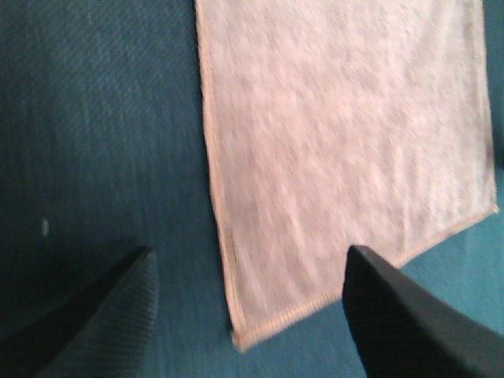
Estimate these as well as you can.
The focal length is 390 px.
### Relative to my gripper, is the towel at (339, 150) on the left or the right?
right

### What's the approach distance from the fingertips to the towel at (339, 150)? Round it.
10 centimetres

